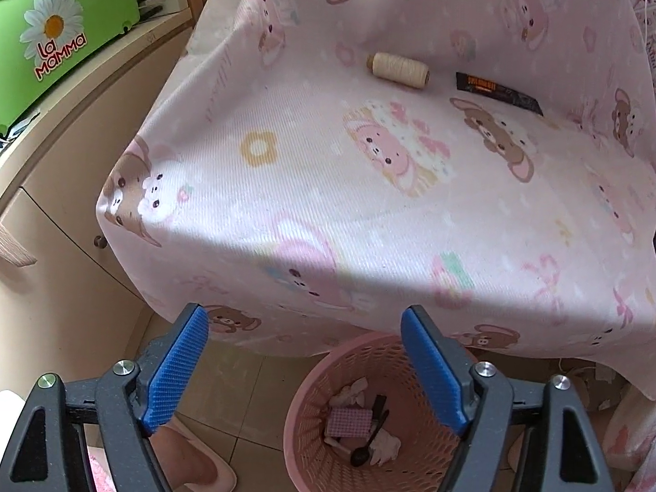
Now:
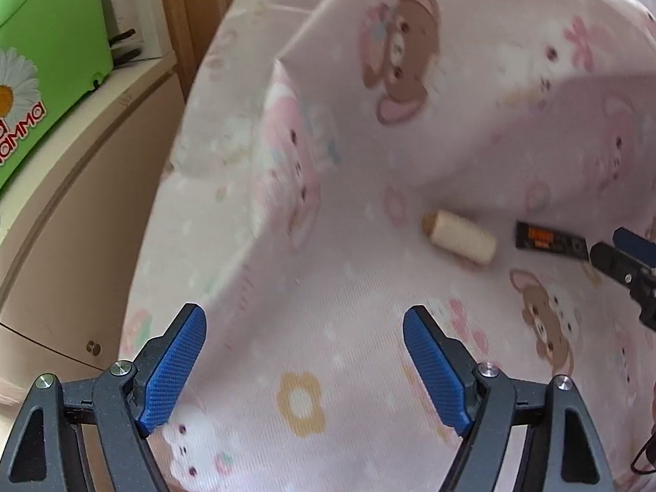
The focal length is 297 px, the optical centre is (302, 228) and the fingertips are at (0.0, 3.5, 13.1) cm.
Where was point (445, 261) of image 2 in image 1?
[387, 85]
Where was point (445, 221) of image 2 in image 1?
[381, 56]
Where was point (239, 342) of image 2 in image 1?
[217, 117]
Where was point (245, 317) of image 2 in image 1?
[224, 93]
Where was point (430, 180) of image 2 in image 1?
[369, 36]
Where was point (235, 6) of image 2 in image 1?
out of view
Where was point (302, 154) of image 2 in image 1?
[270, 9]
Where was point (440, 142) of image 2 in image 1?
[369, 6]
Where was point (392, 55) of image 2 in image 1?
out of view
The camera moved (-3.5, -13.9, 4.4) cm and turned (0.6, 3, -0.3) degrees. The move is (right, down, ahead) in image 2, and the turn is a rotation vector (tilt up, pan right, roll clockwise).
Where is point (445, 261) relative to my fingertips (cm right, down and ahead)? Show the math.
Match in image 1: (387, 85)
Lens distortion: too large to triangulate
Depth ≈ 18.1 cm
Right of the camera ≈ 9.5 cm
Down from the camera ≈ 2.2 cm
From the fingertips = (right, down, depth) - fingertips = (9.5, 2.2, 18.1) - (0.0, 3.5, 13.1) = (9.5, -1.3, 5.0) cm
Between the fingers? no
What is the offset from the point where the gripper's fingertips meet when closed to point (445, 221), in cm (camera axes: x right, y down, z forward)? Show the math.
Match in image 1: (381, 56)
Lens distortion: too large to triangulate
Depth ≈ 17.8 cm
Right of the camera ≈ 9.3 cm
Down from the camera ≈ -0.4 cm
From the fingertips = (right, down, depth) - fingertips = (9.3, -0.4, 17.8) - (0.0, 3.5, 13.1) = (9.3, -3.9, 4.7) cm
Between the fingers? no
